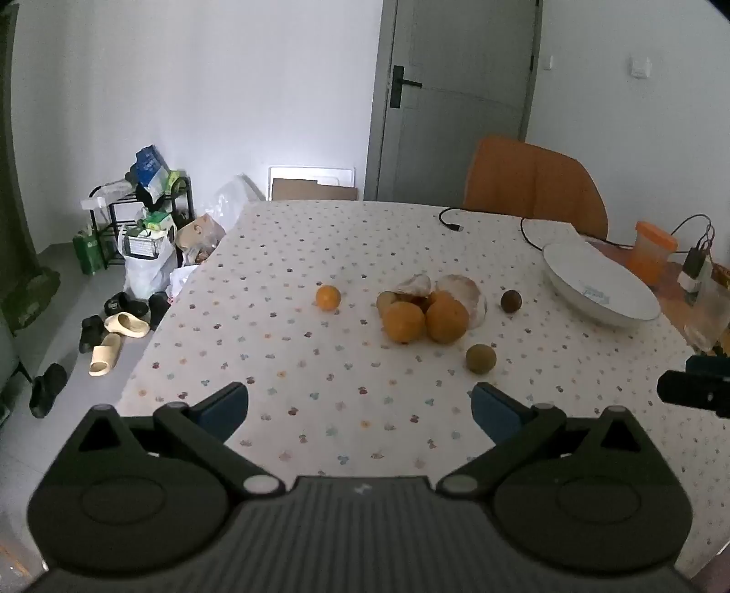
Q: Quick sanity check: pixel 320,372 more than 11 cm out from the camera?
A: yes
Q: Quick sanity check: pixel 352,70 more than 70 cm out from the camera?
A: yes
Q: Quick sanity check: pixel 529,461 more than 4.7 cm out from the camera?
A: yes
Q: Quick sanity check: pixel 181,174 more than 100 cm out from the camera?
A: yes
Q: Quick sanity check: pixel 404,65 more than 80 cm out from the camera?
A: yes
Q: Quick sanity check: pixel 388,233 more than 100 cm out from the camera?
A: no
